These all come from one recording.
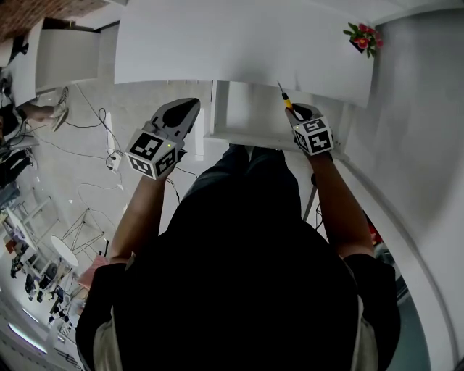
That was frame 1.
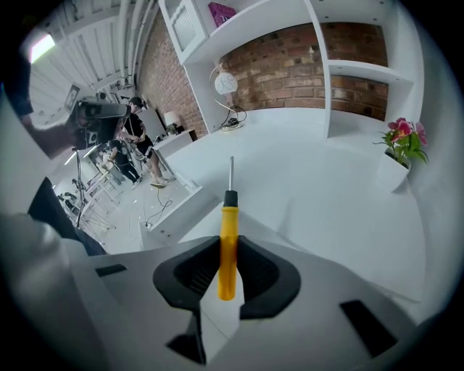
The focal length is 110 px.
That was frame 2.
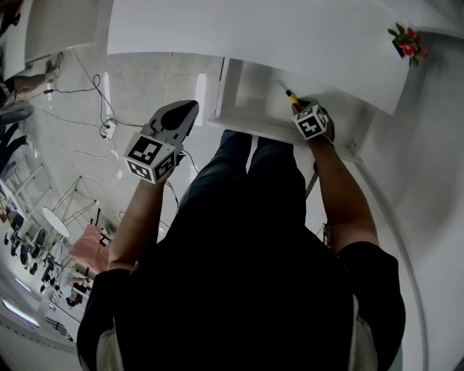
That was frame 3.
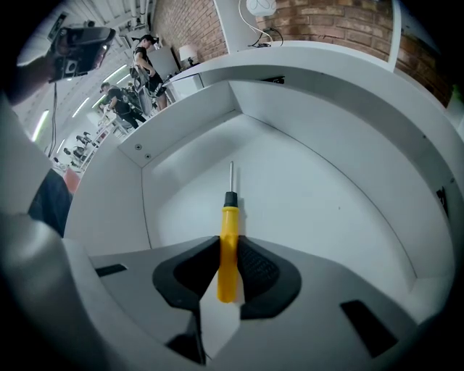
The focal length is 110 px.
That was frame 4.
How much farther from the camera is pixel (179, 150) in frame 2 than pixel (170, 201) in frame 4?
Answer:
49 centimeters
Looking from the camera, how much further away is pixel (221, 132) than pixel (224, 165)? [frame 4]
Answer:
roughly 5 centimeters
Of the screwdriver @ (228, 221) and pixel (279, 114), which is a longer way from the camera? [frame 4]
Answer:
pixel (279, 114)
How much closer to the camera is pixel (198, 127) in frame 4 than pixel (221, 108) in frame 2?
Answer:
49 centimeters
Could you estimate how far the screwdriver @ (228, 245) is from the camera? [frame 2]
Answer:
roughly 10 centimeters
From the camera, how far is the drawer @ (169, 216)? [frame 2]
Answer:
roughly 32 centimeters
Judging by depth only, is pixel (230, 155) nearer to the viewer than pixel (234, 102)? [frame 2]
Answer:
yes
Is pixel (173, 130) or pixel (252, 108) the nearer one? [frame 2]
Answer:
pixel (252, 108)
